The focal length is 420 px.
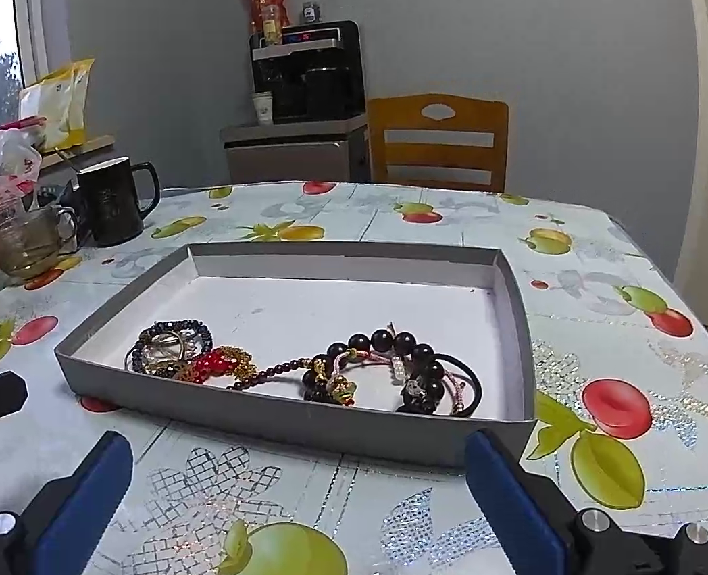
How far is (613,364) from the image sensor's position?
0.251 meters

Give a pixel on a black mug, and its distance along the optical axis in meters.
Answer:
(114,199), 0.493 meters

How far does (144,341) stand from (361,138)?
116.8 cm

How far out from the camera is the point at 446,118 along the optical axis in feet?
3.726

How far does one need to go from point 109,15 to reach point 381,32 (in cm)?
90.8

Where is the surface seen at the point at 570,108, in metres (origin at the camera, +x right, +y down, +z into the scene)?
(0.750, -0.610, 1.183)

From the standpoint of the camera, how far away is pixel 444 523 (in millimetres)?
160

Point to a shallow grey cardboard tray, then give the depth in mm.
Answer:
(300, 416), 188 mm

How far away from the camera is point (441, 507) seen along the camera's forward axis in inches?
6.64

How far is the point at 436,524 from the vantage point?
16.0 centimetres

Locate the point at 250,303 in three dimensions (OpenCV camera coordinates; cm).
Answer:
(-8.6, 1.3, 34.0)

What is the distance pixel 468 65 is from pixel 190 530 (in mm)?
1444

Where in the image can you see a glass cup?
[30,240]

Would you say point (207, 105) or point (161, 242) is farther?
point (207, 105)

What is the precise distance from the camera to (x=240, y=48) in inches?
53.66

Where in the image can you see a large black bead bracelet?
(381, 368)

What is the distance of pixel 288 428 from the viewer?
0.195 m

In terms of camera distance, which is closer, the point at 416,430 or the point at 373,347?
the point at 416,430

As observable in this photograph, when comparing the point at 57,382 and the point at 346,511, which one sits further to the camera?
the point at 57,382

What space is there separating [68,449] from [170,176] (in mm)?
1420

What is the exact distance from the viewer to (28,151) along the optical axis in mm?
552
